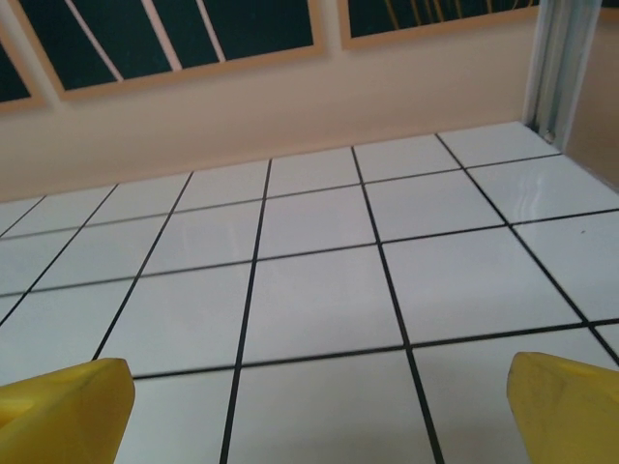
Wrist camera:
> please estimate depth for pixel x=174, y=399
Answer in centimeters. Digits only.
21.4
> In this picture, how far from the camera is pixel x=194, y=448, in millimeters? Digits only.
190
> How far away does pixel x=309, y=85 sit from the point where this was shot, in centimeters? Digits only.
46.5
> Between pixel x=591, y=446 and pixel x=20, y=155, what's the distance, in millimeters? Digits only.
638
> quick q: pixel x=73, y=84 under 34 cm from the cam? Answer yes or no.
No.
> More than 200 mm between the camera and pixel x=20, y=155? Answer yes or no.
Yes.
